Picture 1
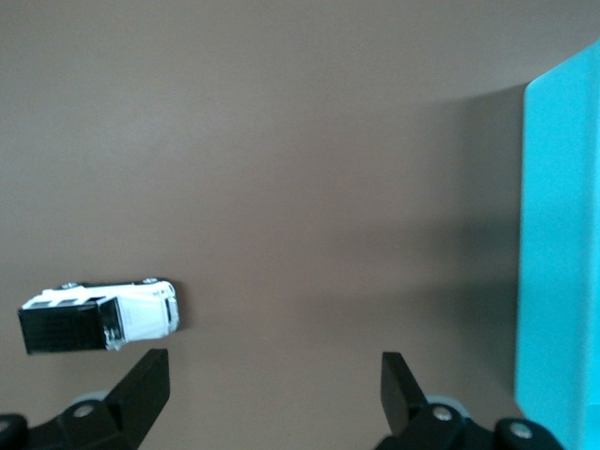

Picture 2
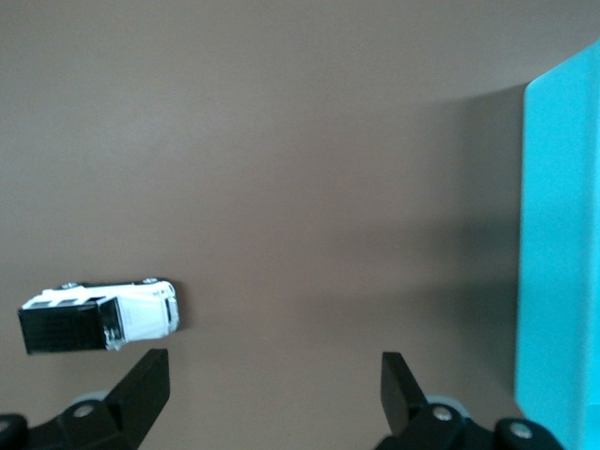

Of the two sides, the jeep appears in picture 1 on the left.
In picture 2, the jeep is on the left.
